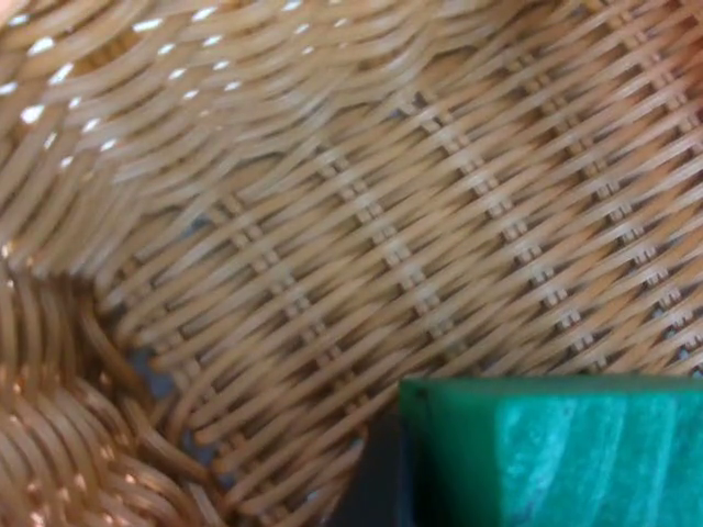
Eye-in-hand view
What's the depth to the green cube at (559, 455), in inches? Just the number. 3.2
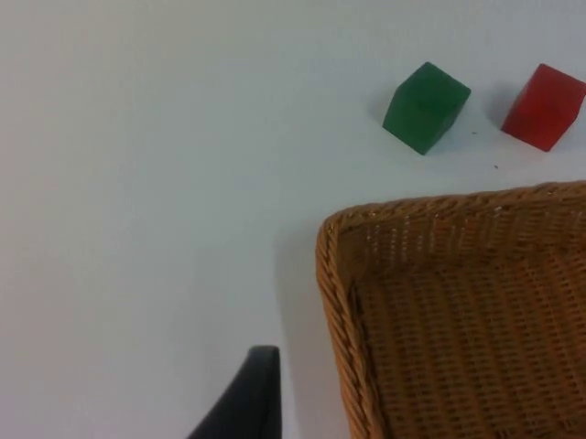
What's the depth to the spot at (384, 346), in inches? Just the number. 15.9
